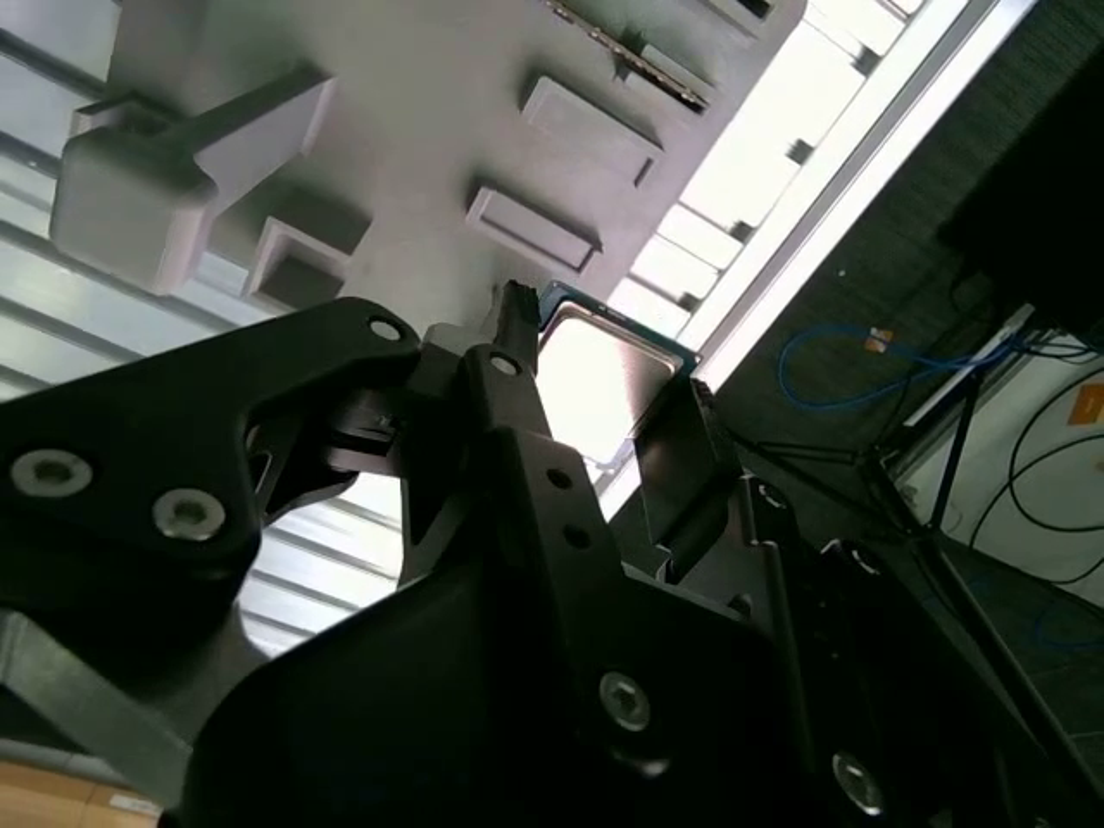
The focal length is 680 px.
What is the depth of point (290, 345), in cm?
9.5
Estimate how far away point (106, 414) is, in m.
0.071
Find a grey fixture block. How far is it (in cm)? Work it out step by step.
Location: (554, 107)
Endpoints: (529, 94), (650, 167)
Size in the image = √((650 − 529)² + (167 − 94)²) = 141 px
Real size ≈ 5.5 cm
Depth = focal length × real size ÷ size in the image = 680 × 5.5 ÷ 141 = 26.5 cm
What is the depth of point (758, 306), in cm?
32.5
